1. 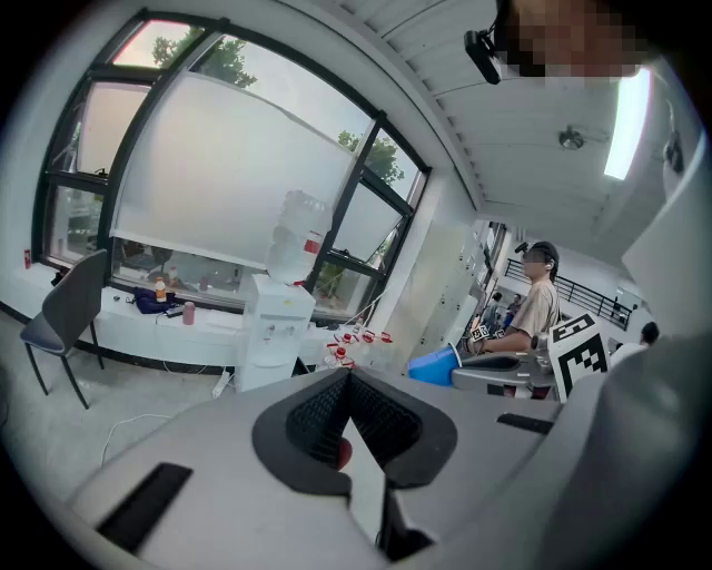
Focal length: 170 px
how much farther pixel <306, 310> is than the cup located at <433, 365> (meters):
0.62
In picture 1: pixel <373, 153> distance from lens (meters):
1.44
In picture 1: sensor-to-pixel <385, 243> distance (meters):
2.01
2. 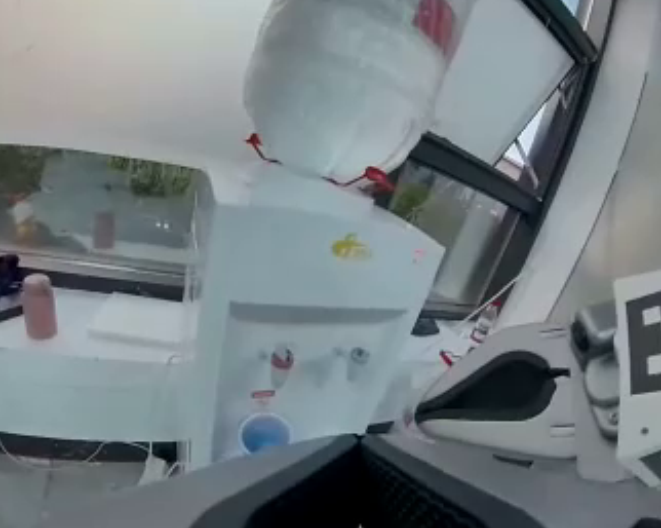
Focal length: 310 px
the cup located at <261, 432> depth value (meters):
0.42
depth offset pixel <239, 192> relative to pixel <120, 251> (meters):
-0.59
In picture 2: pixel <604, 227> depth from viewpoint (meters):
1.03
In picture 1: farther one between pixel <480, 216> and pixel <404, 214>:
pixel <480, 216>
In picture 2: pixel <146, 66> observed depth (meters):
0.68
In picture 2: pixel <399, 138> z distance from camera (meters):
0.37
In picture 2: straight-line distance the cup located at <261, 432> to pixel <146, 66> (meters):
0.89
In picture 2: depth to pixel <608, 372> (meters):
0.11
